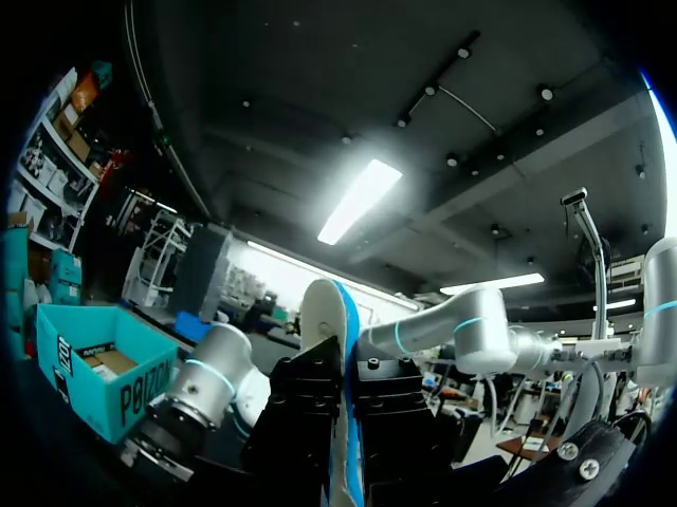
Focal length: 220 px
Looking at this photo, what's the depth of the point at (x=200, y=357) (m)? A rough figure will do.
Answer: About 0.3 m.
camera to the point at (x=372, y=295) distance pls
Use m. A rough figure will do.
Answer: About 5.2 m.
Ranking the point at (x=275, y=315) and the point at (x=357, y=101) by distance from the camera, which comes out farther?
Answer: The point at (x=275, y=315).
please estimate depth for the point at (x=239, y=134)
Use m. A rough figure will do.
Answer: About 2.4 m.
Compute the depth of the point at (x=489, y=269) in camera coordinates. Use m. A rough figure will do.
Answer: About 3.5 m.
Checking: how far is the point at (x=223, y=114) from my camera right now (m)? A rough figure will do.
Answer: About 2.0 m.
